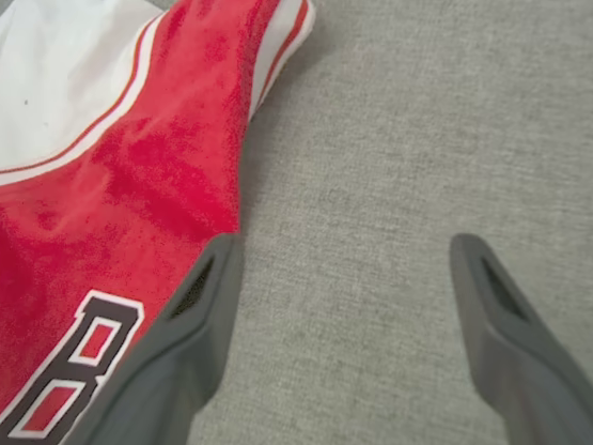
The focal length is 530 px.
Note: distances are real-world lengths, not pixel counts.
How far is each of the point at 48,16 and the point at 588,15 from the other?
0.243m

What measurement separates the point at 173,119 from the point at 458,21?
11.8 cm

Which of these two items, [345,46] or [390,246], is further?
[345,46]

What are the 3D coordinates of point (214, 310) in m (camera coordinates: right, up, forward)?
(-0.014, -0.015, 0.089)

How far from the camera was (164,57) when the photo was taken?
0.216 m

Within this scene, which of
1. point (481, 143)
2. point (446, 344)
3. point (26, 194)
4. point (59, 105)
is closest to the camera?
point (446, 344)

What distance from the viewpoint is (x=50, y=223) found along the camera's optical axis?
7.65 inches

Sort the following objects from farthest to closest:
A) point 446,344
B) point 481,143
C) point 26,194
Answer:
point 26,194 → point 481,143 → point 446,344

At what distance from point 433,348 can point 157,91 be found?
14.3 centimetres

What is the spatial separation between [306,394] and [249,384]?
0.066ft

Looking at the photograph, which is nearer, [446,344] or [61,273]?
[446,344]

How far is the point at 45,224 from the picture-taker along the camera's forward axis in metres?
0.194

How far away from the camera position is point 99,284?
18.9 centimetres

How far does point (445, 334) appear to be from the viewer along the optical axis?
160 millimetres

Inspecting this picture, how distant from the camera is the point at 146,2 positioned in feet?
0.827

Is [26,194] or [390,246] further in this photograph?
[26,194]

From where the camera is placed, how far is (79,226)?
19.1cm

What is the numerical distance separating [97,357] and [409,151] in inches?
5.11

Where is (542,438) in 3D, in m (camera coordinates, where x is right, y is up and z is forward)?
(0.033, -0.029, 0.068)

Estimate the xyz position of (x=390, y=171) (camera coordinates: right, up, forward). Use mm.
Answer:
(34, 19, 186)

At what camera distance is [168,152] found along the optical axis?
0.629ft

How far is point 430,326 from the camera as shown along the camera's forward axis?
0.163 metres

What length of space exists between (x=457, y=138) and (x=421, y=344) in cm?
7.4
